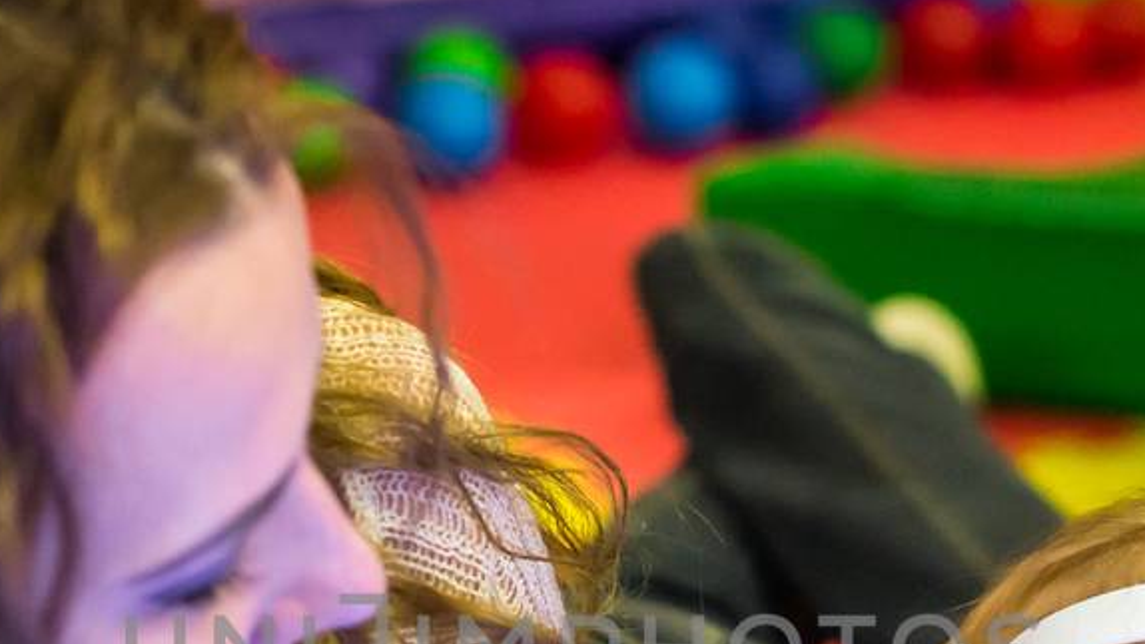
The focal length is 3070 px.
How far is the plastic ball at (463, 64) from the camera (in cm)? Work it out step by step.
Edge pixels: (403, 53), (516, 75)
Actual span: about 10.4 cm
Apparent span = sqrt((516 - 403)^2 + (75 - 53)^2) = 115 px
Distance from the camera = focal length * actual span / apparent span = 3070 * 10.4 / 115 = 277.6 cm
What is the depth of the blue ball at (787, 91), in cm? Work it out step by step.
Edge pixels: (770, 31), (770, 138)
Actual span: about 10.1 cm
Apparent span = 138 - 31 = 107 px
Distance from the camera = focal length * actual span / apparent span = 3070 * 10.1 / 107 = 289.8 cm
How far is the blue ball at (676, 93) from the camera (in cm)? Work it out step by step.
Edge pixels: (683, 30), (683, 155)
Actual span: about 11.7 cm
Apparent span = 155 - 30 = 125 px
Distance from the camera = focal length * actual span / apparent span = 3070 * 11.7 / 125 = 287.4 cm
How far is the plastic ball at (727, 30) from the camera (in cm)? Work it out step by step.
Edge pixels: (675, 28), (779, 12)
Actual span: about 10.1 cm
Apparent span = sqrt((779 - 675)^2 + (28 - 12)^2) = 105 px
Distance from the camera = focal length * actual span / apparent span = 3070 * 10.1 / 105 = 295.3 cm
